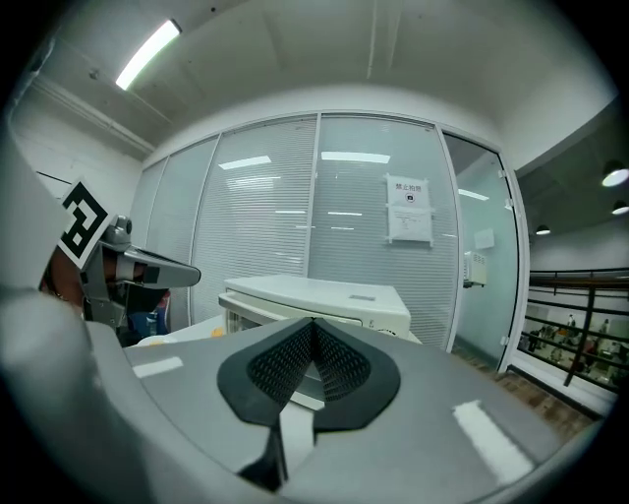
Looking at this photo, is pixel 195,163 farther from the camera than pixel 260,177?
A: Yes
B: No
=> A
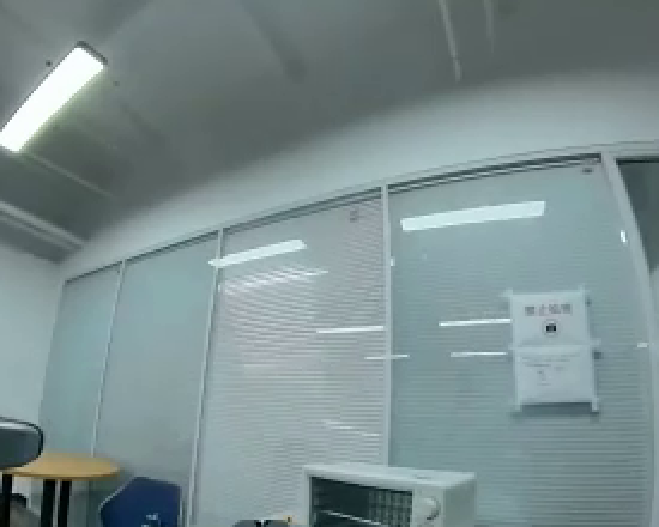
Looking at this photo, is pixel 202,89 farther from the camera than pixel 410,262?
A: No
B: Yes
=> B
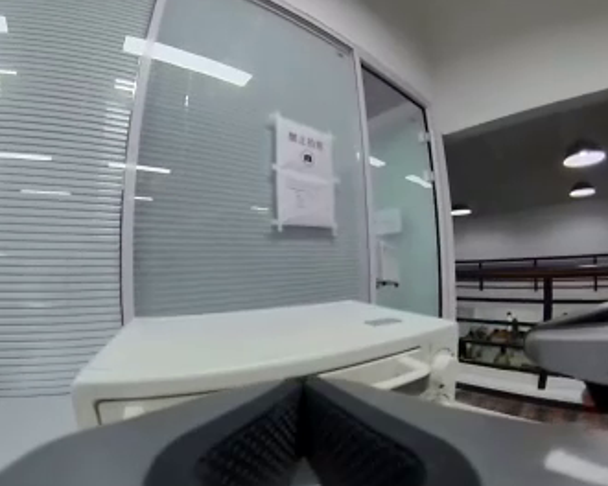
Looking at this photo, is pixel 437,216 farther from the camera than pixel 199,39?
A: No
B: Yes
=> B
